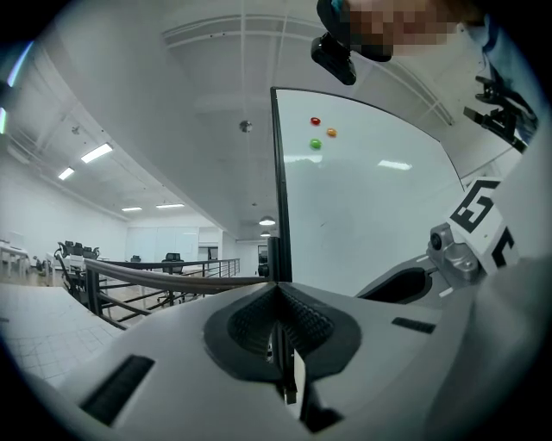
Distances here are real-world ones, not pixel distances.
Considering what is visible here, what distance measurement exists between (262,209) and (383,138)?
4663mm

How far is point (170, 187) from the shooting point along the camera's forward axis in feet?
5.453

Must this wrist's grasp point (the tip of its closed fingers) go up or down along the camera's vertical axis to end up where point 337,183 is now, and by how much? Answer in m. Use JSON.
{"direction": "up", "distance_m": 0.135}

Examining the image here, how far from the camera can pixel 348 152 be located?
294 mm

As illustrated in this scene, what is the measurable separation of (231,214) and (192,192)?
2146mm

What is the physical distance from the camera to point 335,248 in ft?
0.754

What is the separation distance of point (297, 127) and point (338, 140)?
11.6cm

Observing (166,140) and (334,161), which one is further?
(166,140)

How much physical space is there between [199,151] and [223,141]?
648mm

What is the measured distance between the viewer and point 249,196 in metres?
4.469

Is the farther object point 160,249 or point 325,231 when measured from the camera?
point 160,249

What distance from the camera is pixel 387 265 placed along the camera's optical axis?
226 mm

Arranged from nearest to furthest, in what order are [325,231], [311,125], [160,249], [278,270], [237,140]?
1. [278,270]
2. [325,231]
3. [311,125]
4. [237,140]
5. [160,249]

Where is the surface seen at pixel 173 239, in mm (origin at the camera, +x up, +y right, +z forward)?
(-700, -3807, 4067)

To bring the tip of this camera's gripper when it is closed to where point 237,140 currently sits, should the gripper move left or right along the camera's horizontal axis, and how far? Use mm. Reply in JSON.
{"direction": "left", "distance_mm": 854}

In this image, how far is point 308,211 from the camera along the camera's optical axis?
0.245 meters

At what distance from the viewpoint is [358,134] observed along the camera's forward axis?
0.317 metres

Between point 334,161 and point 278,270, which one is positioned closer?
point 278,270

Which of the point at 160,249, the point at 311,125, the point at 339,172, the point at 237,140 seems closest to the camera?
the point at 339,172

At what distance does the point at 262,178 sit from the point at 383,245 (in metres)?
3.781

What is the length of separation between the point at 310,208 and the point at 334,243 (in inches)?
3.14

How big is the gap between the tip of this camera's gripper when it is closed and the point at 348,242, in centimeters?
18.3

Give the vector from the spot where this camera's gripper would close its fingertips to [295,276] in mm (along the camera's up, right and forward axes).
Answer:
(-42, 25, 104)

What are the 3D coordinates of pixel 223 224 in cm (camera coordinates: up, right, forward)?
(-10.2, -161.1, 380.6)

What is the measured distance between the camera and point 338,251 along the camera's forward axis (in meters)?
0.228

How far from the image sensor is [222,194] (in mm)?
3424

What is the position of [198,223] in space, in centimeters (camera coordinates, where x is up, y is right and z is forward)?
(-9.1, -287.8, 439.9)
